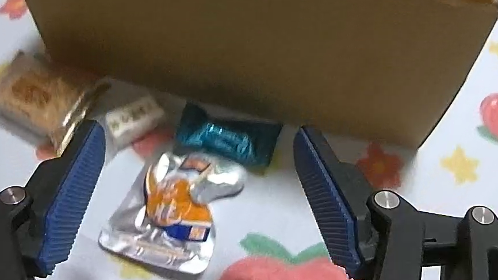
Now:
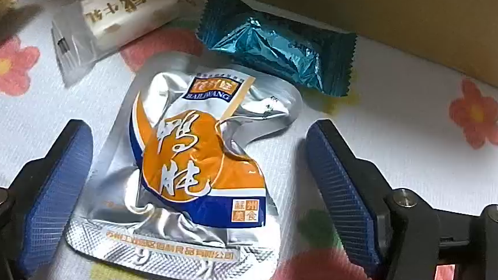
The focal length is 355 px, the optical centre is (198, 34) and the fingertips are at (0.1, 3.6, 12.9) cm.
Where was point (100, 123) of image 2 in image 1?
[123, 182]
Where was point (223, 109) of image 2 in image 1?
[195, 177]
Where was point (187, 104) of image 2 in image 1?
[177, 173]
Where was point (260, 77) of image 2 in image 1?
[220, 159]
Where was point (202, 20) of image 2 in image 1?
[179, 125]
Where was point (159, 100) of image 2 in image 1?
[163, 169]
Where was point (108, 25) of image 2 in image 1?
[123, 129]
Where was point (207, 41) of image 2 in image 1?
[182, 138]
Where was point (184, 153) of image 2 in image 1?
[169, 198]
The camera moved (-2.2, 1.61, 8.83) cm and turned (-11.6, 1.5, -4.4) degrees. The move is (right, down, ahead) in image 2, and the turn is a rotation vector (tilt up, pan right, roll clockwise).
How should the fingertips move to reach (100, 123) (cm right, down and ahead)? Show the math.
Match in image 1: (123, 182)
Lens distortion: too large to triangulate
Depth ≈ 12.5 cm
Right of the camera ≈ -3.6 cm
Down from the camera ≈ 3.3 cm
From the fingertips = (right, down, depth) - fingertips = (-3.6, 3.3, 12.5) - (0.1, 3.6, 12.9) = (-3.7, -0.3, -0.4) cm
If I closed now, would that point be between the fingertips? maybe
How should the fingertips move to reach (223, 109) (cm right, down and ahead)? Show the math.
Match in image 1: (195, 177)
Lens distortion: too large to triangulate
Depth ≈ 11.3 cm
Right of the camera = (x - centre x) × depth / focal length = (223 - 198) × 11.3 / 355 = 0.8 cm
Down from the camera = (y - centre y) × depth / focal length = (109 - 34) × 11.3 / 355 = 2.4 cm
From the fingertips = (right, down, depth) - fingertips = (0.8, 2.4, 11.3) - (0.1, 3.6, 12.9) = (0.7, -1.2, -1.6) cm
If I closed now, would that point be between the fingertips? maybe
